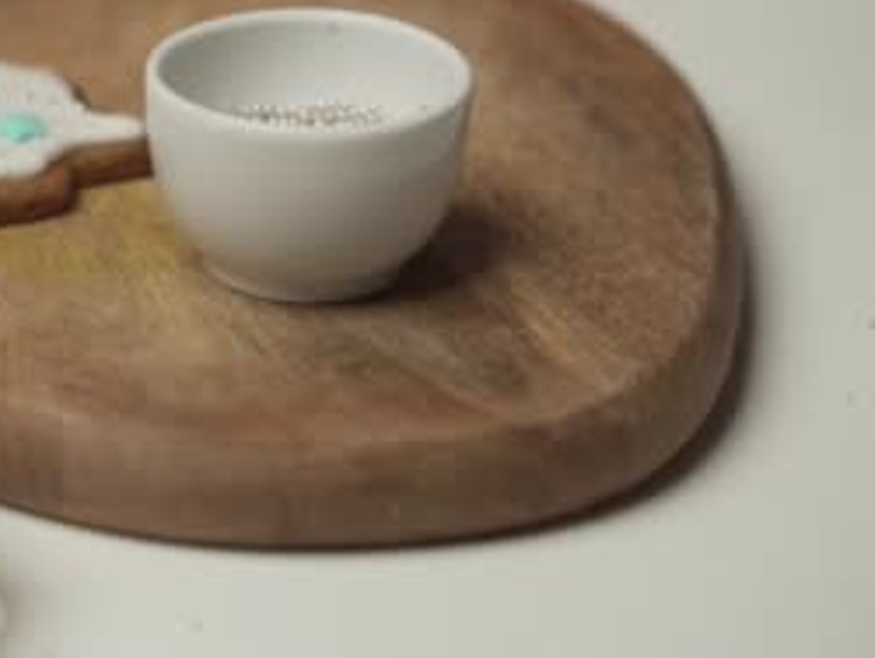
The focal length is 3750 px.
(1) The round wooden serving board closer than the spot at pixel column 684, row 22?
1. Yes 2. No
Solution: 1
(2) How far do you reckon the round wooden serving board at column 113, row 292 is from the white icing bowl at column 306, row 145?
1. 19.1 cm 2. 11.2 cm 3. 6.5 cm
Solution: 3
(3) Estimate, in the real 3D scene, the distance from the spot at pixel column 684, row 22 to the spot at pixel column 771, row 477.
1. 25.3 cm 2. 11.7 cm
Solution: 1
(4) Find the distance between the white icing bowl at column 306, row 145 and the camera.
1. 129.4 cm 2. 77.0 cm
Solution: 2
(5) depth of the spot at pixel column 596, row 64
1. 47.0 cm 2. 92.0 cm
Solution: 2
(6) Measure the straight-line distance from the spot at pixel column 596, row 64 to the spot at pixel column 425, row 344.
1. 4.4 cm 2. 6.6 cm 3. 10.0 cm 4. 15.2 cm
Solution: 4
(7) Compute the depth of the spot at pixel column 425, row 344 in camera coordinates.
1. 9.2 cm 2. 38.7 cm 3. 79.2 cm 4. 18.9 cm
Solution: 3
